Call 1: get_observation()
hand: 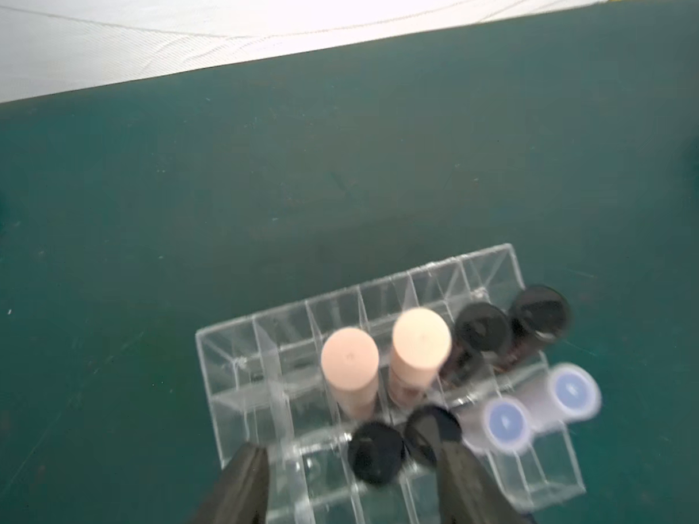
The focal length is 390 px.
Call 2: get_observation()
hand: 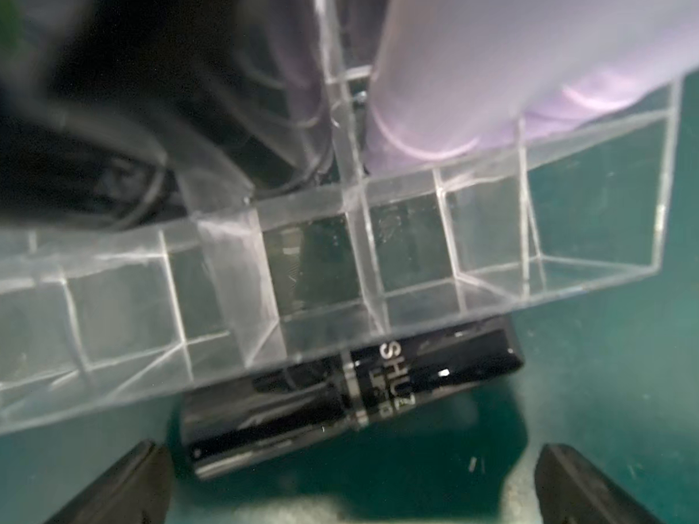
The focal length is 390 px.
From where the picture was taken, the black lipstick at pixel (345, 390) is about 0.085 m away.
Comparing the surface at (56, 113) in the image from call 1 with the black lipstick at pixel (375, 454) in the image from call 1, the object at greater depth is the surface at (56, 113) in the image from call 1.
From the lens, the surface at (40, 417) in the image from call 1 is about 0.228 m away.
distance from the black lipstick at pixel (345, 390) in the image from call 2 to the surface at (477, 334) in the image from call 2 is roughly 0.032 m
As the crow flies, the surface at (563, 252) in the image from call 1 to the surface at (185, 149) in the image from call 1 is 0.284 m.
